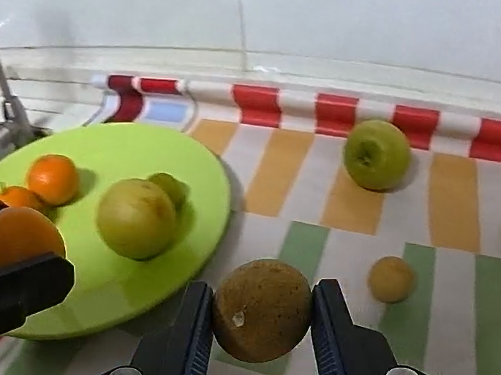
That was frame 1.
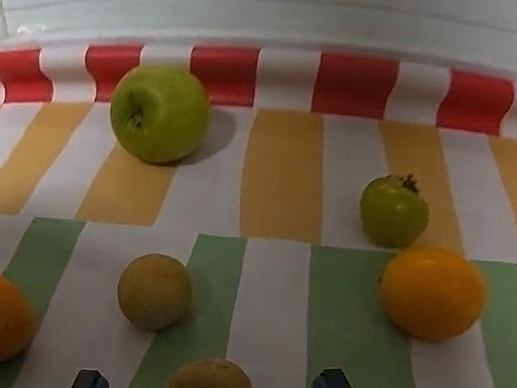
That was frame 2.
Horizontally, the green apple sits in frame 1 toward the right.
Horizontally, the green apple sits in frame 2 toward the left.
